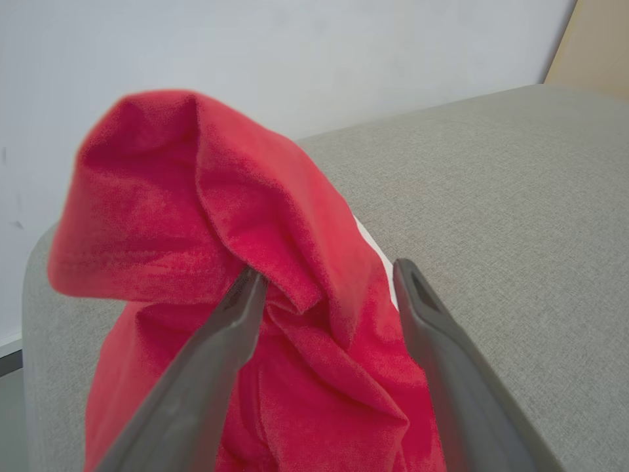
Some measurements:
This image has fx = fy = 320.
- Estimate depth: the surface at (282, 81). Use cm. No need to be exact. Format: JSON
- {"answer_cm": 48}
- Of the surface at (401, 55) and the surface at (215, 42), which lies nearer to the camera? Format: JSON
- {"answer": "surface at (215, 42)"}
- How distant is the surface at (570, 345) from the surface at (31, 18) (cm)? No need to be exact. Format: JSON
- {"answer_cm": 53}
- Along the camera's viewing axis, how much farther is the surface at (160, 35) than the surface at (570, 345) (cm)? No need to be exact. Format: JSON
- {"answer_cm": 23}
